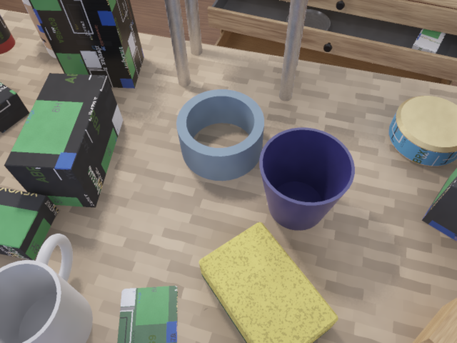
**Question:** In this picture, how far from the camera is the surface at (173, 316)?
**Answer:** 365mm from the camera.

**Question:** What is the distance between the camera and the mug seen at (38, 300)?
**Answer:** The depth is 373mm.

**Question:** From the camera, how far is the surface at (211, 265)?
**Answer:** The depth is 356mm.

